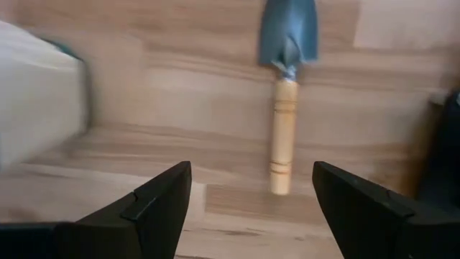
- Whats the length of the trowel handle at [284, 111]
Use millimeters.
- 99 millimeters
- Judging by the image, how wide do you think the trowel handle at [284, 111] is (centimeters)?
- 1.8 centimeters
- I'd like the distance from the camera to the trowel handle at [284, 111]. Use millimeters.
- 191 millimeters
